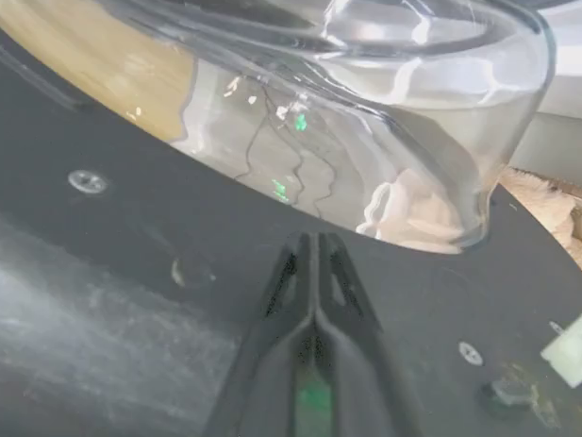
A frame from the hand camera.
Camera distance of the surface at <547, 154>?
A: 0.572 m B: 0.311 m C: 1.051 m D: 1.930 m
A
Of the two, the surface at <568, 93> and the surface at <568, 47>, which one is farther back?
A: the surface at <568, 47> B: the surface at <568, 93>
B
Distance of the surface at <567, 2> from the lens?
A: 0.279 m B: 0.151 m
A
What depth does the camera see the surface at <574, 6> at?
A: 0.280 m B: 0.190 m C: 0.413 m
A
Distance of the surface at <567, 2> relative to the surface at <568, 93>?
A: 0.266 m B: 0.172 m
B
How far apart are the surface at <574, 6> and the surface at <568, 47> in real space, point to point?
A: 0.026 m B: 0.056 m
B
